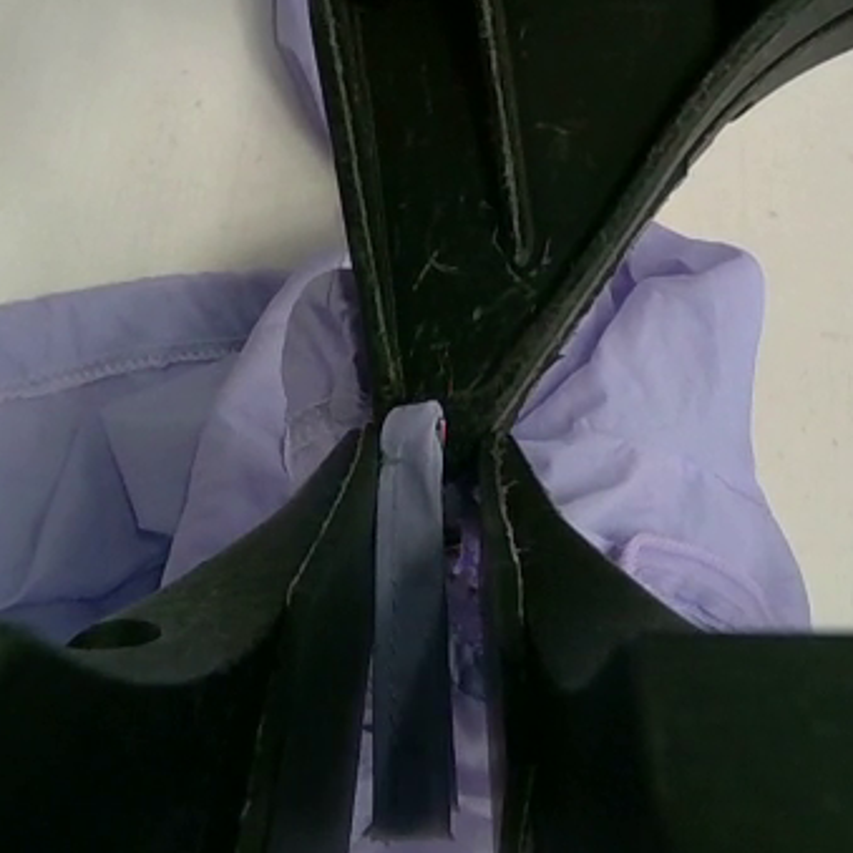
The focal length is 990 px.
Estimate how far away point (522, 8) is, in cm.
14.3
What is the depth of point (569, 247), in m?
0.142
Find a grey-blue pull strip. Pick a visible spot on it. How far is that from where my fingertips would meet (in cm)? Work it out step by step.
Where the fingertips would meet: at (432, 457), depth ~ 14.9 cm
Grey-blue pull strip: at (411, 663), depth ~ 12.5 cm
Ahead = object depth - fingertip depth = 12.5 - 14.9 = -2.4 cm
Right of the fingertips ~ -0.2 cm
Down from the fingertips ~ 2.4 cm
Total distance = sqrt(ahead**2 + right**2 + down**2) = sqrt((-2.4)**2 + (-0.2)**2 + 2.4**2) = 3.4 cm
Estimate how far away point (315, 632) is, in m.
0.080
